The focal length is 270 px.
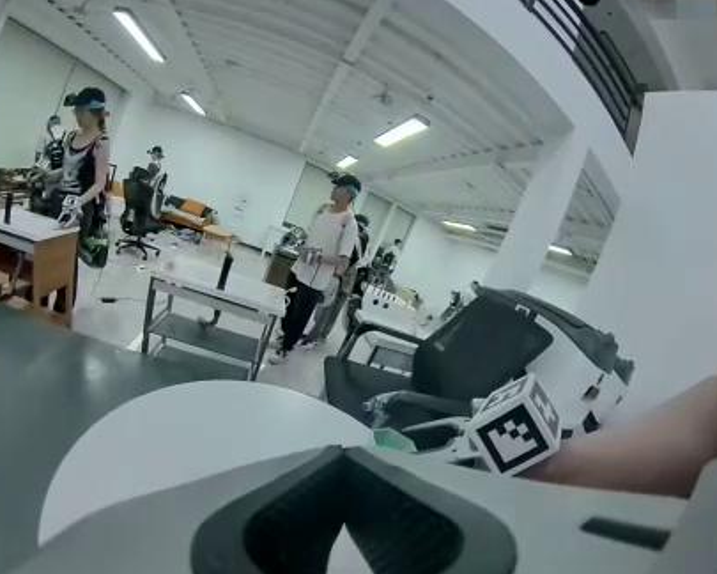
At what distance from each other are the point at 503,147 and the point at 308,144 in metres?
3.843

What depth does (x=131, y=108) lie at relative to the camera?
380.1cm

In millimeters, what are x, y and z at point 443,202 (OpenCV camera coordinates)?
(1635, -1637, 5017)

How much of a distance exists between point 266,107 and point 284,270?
3003mm

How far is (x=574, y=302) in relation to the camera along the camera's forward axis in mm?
3834

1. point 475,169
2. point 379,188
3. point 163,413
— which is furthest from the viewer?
point 379,188

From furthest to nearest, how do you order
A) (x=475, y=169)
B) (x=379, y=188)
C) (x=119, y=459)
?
(x=379, y=188) > (x=475, y=169) > (x=119, y=459)

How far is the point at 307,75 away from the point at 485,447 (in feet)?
12.503

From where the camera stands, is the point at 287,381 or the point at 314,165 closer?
the point at 287,381

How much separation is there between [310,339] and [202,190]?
4377 millimetres

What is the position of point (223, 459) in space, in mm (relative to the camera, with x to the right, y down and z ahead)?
(-177, 226, 282)

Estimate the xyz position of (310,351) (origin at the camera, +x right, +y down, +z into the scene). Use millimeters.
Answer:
(-506, 683, 2732)

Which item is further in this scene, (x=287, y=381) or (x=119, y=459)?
(x=287, y=381)

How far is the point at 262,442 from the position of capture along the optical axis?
34.4 cm

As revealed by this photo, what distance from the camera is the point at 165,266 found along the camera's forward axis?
1.205 metres

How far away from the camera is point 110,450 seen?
0.199 metres

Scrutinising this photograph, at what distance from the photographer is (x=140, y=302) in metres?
2.149

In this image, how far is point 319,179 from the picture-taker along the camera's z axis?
546.7cm

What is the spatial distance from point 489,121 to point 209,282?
2.941m

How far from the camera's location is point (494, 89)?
1918mm

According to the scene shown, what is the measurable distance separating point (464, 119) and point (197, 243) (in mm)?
4904

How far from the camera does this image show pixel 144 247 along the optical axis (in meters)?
3.116

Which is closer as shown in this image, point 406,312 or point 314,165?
point 406,312
